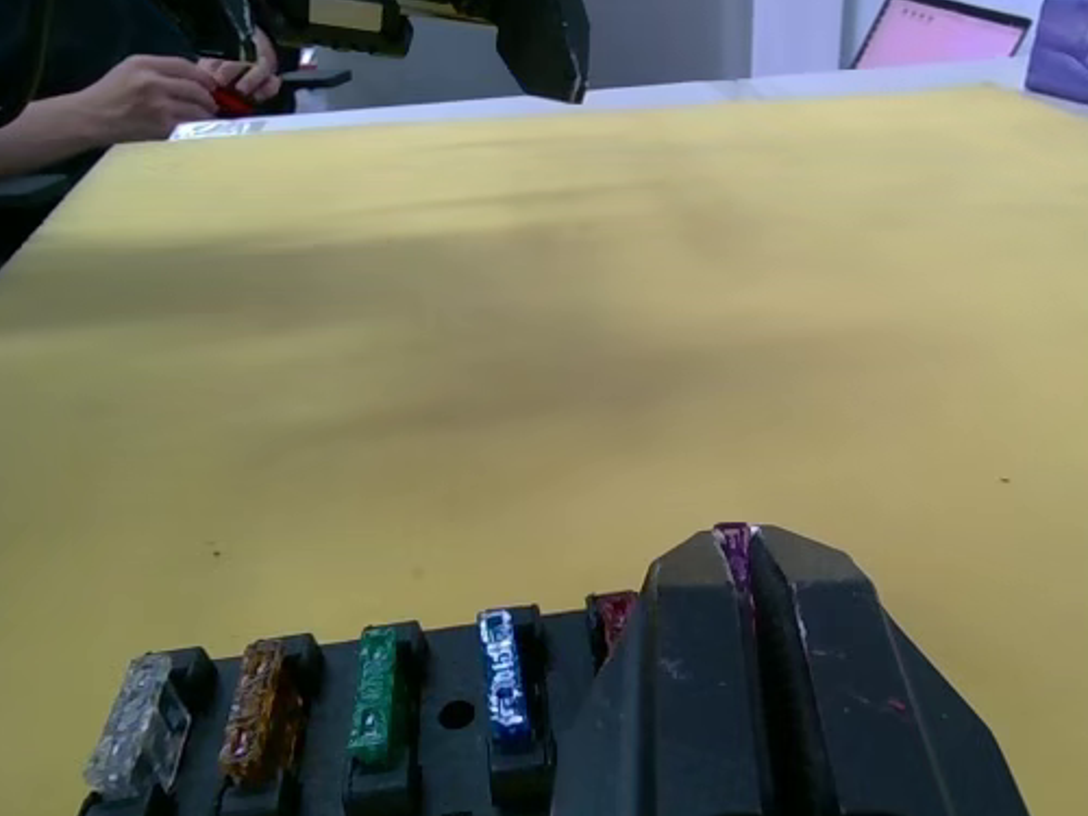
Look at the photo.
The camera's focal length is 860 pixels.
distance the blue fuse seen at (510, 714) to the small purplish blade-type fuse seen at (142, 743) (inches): 1.8
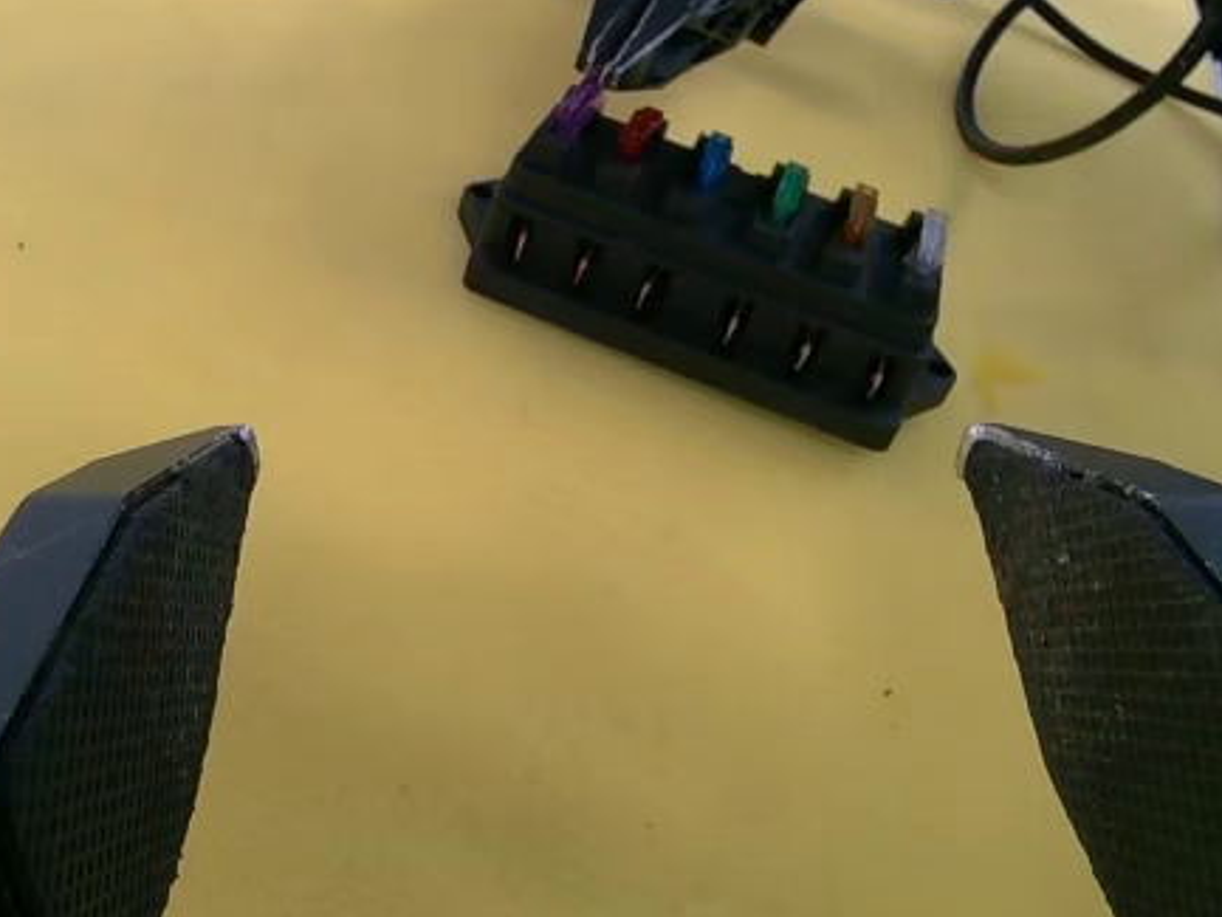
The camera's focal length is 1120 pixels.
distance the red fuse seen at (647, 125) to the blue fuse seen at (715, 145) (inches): 0.6
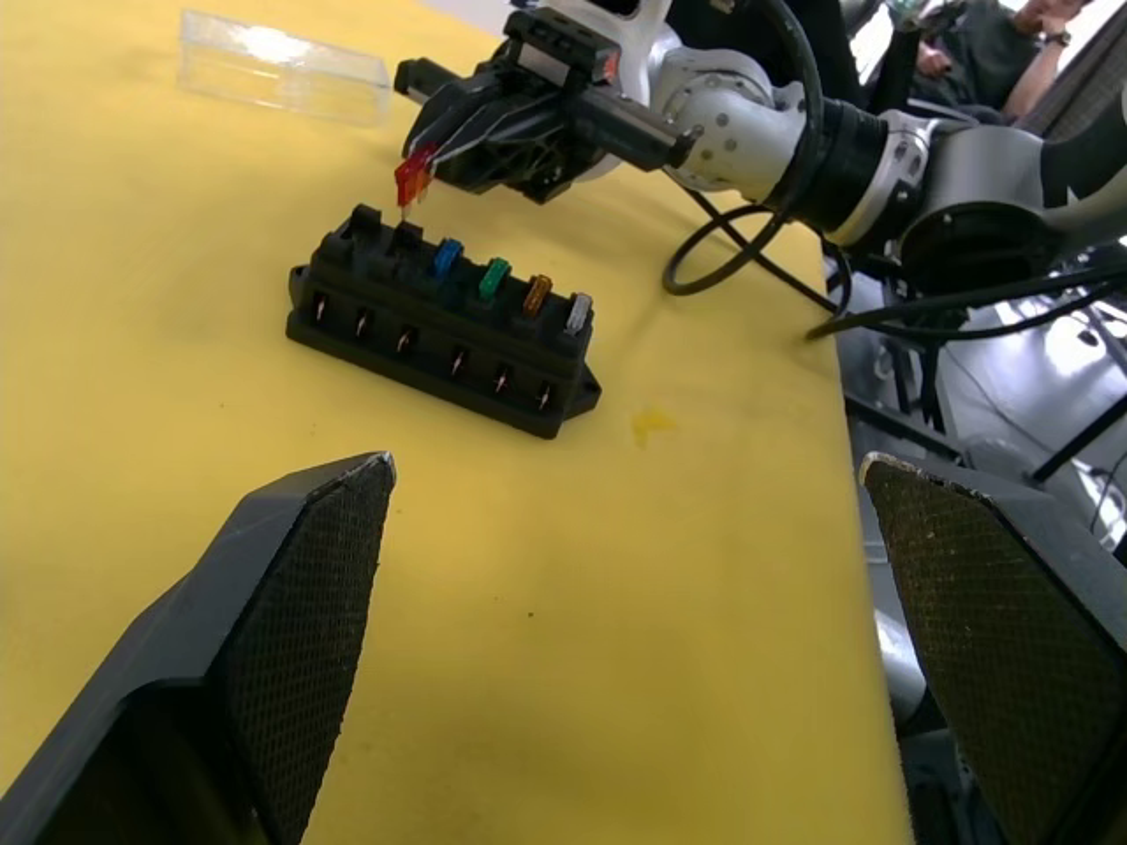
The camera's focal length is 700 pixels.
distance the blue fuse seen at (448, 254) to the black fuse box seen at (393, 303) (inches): 1.0
